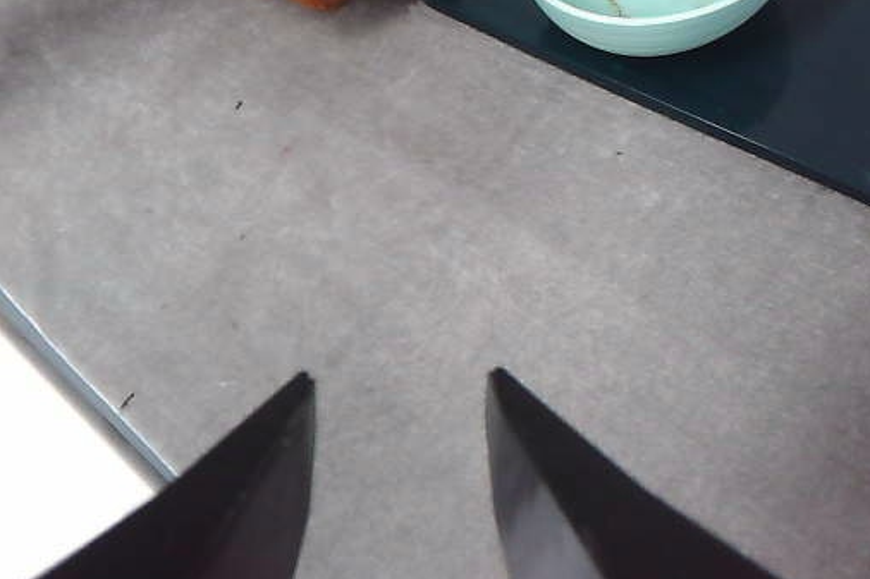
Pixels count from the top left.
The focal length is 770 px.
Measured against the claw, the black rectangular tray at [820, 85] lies right.
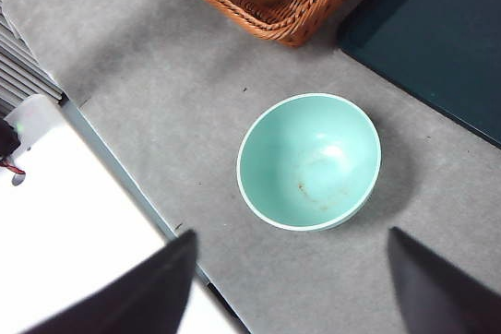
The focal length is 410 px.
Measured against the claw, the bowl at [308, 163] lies right.
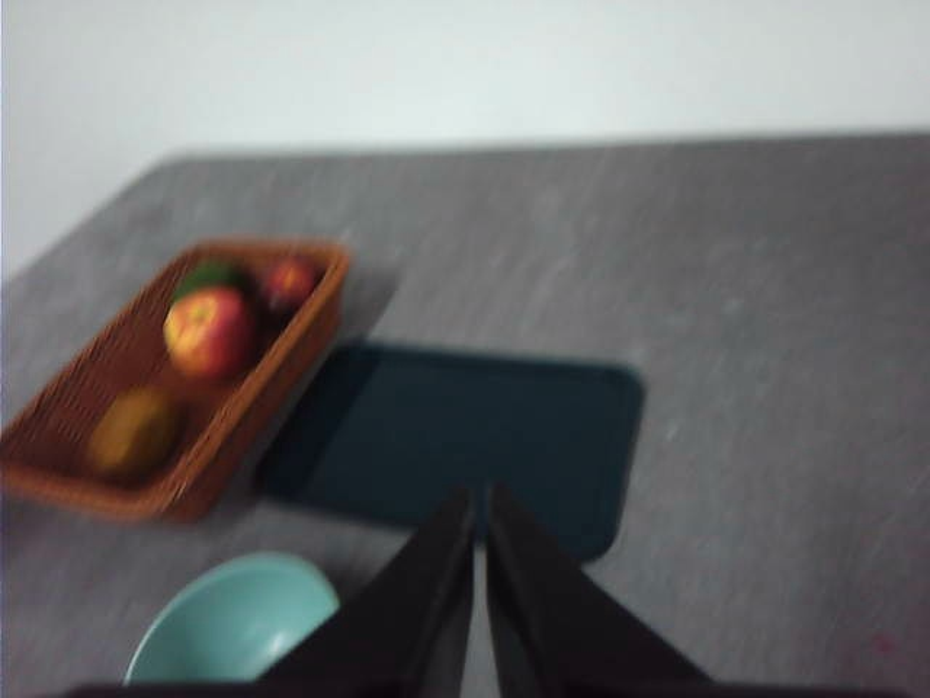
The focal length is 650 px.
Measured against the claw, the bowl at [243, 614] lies left.
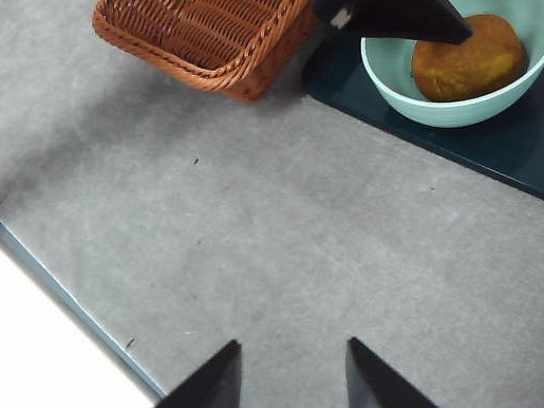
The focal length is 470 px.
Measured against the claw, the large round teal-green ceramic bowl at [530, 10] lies right.
